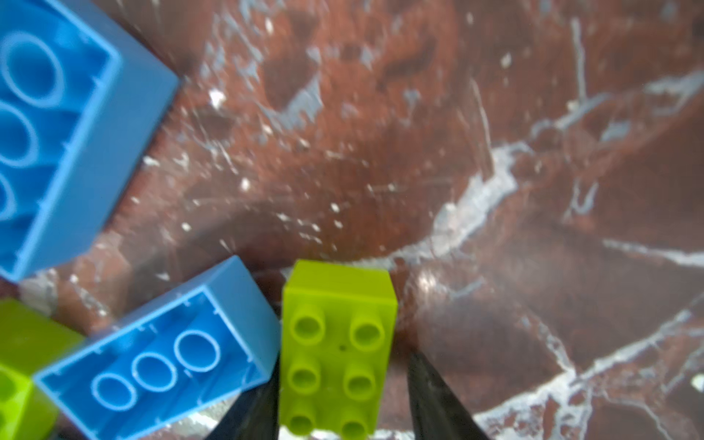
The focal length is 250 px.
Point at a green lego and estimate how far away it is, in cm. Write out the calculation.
Location: (341, 304)
Opposite edges: (282, 345), (388, 359)
Apparent size = sqrt((388 - 282)^2 + (359 - 345)^2) = 107 px
Real size ≈ 3.1 cm
Depth = focal length * real size / apparent size = 250 * 3.1 / 107 = 7.2 cm
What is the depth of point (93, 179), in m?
0.066
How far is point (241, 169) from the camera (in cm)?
7.9
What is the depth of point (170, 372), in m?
0.077
